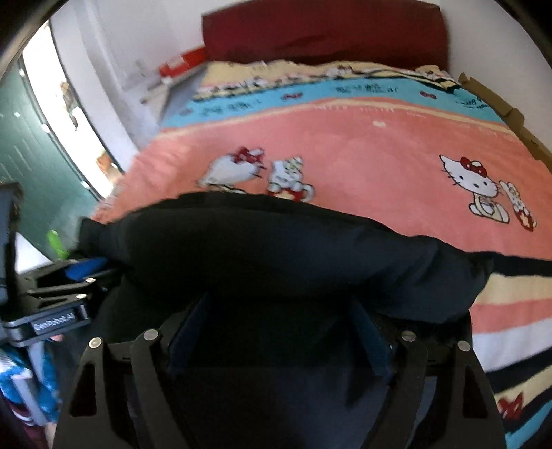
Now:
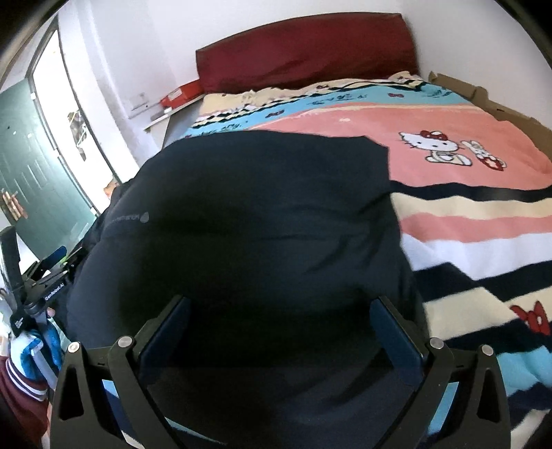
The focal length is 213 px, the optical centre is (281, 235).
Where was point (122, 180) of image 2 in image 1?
[115, 156]
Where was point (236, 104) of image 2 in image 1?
[245, 76]
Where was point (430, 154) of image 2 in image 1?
[473, 201]
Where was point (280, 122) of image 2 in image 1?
[301, 112]
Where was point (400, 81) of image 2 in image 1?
[430, 77]
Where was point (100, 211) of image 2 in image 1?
[92, 185]
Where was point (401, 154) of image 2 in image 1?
[445, 196]
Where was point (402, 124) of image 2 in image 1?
[442, 143]
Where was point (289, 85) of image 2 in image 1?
[307, 60]
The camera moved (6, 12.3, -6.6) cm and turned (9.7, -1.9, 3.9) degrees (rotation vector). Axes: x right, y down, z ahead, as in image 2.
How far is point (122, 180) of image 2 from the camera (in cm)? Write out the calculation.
Same point in image 1: (115, 156)
Lens distortion: too large to triangulate
Estimated depth ≈ 112.1 cm
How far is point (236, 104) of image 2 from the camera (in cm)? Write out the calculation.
Same point in image 1: (245, 76)
Lens distortion: too large to triangulate
Estimated depth ≈ 109.1 cm
